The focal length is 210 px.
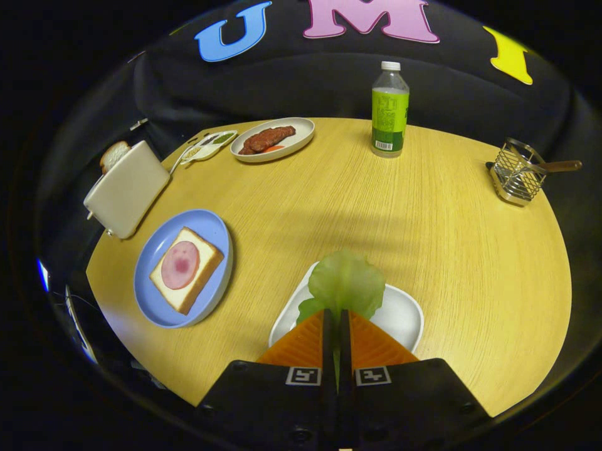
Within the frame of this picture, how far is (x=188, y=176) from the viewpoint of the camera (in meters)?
0.463

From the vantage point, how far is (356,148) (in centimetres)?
38.6

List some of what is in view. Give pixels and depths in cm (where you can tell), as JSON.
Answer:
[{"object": "green leaf", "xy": [346, 285]}, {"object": "white tray", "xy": [402, 316], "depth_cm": 17.0}, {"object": "blue plate", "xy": [152, 263]}, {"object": "bottle", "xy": [390, 113], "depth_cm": 26.1}, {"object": "wire holder", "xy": [518, 172]}, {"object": "bench", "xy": [434, 250], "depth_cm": 21.5}]

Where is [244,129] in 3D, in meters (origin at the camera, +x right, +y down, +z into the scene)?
(-0.198, -0.354, 0.584)

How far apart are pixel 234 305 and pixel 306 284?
0.101 metres

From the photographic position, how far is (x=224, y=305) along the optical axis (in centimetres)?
23.5

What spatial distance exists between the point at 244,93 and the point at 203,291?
70.6 centimetres

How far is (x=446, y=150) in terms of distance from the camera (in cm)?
34.6

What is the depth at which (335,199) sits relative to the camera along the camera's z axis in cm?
30.4

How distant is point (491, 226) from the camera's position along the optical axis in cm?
21.1

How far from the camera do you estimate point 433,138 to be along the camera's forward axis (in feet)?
1.261

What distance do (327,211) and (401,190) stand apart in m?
0.126

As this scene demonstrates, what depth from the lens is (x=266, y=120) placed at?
60.9 centimetres

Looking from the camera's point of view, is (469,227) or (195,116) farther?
(195,116)

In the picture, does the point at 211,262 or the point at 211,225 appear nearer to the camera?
the point at 211,262

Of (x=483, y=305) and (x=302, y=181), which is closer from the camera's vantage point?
(x=483, y=305)

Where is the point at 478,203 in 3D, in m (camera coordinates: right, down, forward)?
(0.286, -0.047, 0.242)

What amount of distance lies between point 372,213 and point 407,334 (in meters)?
0.185
